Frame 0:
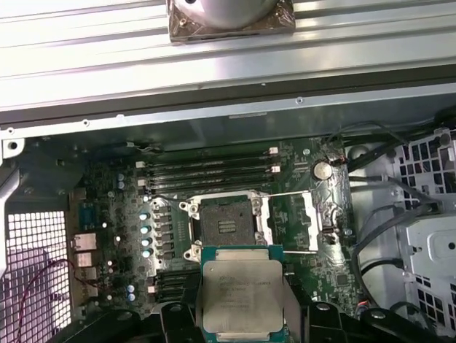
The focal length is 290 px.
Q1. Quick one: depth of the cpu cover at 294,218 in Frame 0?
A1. about 32.5 cm

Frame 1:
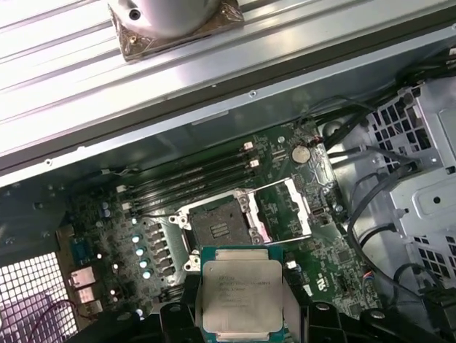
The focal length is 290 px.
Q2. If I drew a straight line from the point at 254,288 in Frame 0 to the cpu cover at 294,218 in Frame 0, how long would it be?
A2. about 18.2 cm

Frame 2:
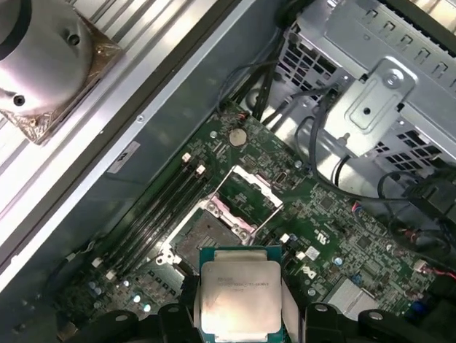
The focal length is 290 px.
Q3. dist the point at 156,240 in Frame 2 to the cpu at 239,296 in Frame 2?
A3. about 18.7 cm

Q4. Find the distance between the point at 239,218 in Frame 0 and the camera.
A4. about 32.1 cm

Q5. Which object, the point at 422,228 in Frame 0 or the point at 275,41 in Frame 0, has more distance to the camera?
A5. the point at 275,41 in Frame 0

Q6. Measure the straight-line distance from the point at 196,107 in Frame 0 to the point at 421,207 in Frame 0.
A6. about 21.9 cm

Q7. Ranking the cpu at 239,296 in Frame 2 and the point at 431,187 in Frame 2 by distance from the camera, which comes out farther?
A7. the point at 431,187 in Frame 2

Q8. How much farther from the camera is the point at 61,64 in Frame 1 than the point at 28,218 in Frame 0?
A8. 12.8 cm

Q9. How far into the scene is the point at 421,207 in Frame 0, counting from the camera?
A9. about 25.7 cm

